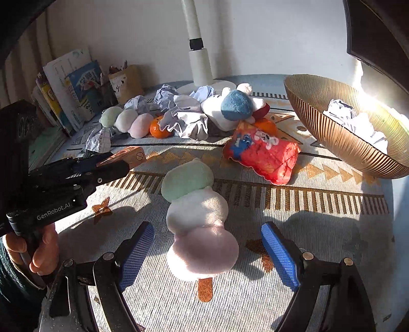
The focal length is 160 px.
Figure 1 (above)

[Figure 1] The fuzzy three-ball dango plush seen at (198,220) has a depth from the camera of 11.8 centimetres.
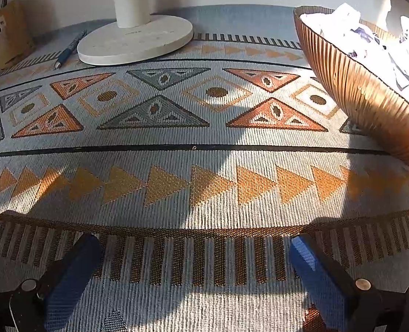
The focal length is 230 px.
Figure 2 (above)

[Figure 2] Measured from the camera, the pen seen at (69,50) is 25.4 centimetres away.
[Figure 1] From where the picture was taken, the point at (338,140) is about 11.4 centimetres away.
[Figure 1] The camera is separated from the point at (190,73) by 39.3 centimetres.
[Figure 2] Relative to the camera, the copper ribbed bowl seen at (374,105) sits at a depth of 10.7 centimetres.
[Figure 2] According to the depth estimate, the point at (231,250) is 11.1 centimetres from the camera.
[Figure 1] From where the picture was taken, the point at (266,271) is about 10.8 centimetres away.
